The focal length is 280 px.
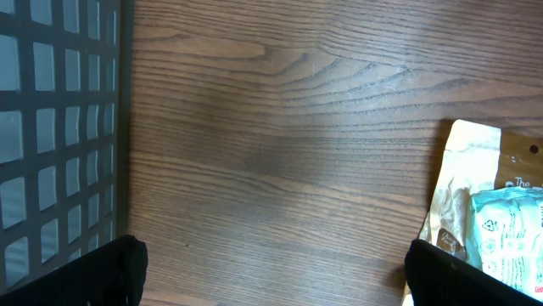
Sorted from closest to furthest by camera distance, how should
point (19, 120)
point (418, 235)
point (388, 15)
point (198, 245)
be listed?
point (19, 120), point (388, 15), point (418, 235), point (198, 245)

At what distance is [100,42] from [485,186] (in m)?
0.332

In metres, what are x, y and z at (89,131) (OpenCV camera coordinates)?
(-0.138, -0.017, 0.205)

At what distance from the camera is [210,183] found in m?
0.290

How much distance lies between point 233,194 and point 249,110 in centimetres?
8.8

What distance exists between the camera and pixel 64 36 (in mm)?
168

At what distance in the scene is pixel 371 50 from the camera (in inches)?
9.86

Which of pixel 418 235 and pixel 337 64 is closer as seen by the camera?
pixel 337 64

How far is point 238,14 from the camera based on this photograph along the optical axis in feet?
0.835

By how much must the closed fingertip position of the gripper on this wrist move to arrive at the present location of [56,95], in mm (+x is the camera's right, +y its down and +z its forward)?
(-132, -70, 72)

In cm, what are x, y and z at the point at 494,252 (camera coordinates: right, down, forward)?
(17.9, 7.9, 22.0)

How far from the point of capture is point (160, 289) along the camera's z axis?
1.061ft

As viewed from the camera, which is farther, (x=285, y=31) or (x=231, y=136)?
(x=231, y=136)

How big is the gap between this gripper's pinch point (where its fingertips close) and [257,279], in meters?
0.239

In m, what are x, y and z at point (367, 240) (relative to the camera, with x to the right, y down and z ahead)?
(0.100, 0.090, 0.287)

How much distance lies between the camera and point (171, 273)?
31.7cm

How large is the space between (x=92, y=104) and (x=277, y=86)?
154 mm

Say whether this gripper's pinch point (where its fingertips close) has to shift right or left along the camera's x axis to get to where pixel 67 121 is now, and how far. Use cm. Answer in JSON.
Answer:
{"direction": "left", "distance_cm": 13.4}

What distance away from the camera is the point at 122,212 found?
28.7cm

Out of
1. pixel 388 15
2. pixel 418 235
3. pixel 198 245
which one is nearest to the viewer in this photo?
pixel 388 15

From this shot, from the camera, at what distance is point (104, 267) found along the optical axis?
3.01 inches

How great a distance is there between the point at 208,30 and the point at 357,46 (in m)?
0.140

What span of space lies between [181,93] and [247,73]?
2.74 inches

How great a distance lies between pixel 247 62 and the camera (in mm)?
262

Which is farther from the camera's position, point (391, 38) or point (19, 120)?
point (391, 38)

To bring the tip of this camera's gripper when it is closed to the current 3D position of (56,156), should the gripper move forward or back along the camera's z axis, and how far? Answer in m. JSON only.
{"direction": "forward", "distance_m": 0.078}

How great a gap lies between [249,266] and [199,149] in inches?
5.54
